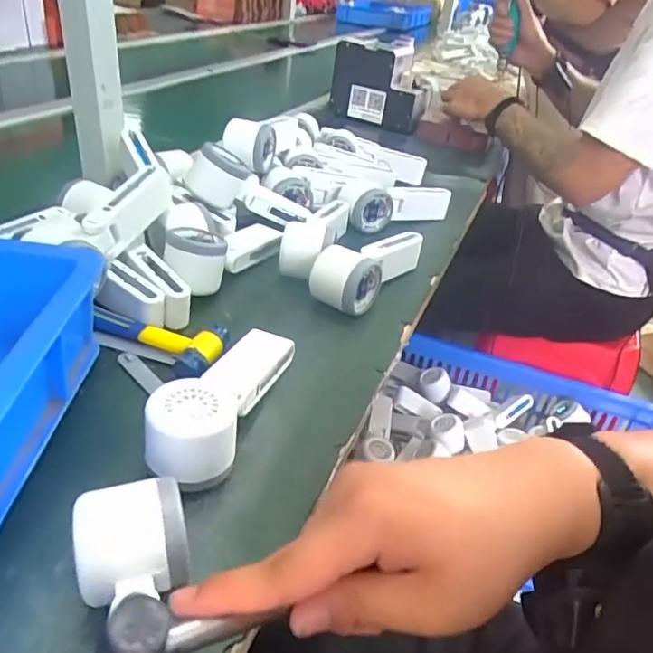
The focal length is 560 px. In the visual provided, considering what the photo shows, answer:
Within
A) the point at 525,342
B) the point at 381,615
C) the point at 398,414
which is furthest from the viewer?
the point at 525,342

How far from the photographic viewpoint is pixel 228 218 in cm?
63.2

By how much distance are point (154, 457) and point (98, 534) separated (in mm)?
69

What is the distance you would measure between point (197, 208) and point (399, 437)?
0.564 m

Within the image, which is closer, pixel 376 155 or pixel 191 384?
pixel 191 384

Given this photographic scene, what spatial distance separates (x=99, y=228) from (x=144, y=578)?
31.5 centimetres

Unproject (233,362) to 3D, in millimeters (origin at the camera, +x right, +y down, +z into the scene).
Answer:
(-71, 27, 432)

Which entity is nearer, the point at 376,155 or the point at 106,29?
the point at 106,29

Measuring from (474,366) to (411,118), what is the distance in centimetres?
51.4

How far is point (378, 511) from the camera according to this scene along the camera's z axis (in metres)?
0.243

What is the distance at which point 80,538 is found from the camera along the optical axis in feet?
0.949

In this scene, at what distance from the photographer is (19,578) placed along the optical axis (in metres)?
0.314

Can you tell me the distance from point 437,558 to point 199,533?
0.541 ft

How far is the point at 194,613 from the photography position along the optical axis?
23.4 cm

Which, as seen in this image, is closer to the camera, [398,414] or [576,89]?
[398,414]

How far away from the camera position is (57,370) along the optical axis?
1.273 feet

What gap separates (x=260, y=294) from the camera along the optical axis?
58.1 centimetres

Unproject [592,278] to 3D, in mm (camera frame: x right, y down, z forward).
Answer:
(485, -88, 1026)

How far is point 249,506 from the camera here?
1.211 feet

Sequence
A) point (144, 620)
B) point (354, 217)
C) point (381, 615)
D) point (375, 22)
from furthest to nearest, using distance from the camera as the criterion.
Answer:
1. point (375, 22)
2. point (354, 217)
3. point (381, 615)
4. point (144, 620)

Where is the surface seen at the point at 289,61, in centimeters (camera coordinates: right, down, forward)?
(-12.3, -89.0, 189.6)

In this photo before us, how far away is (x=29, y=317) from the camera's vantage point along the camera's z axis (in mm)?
430

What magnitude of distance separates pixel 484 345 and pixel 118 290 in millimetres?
844
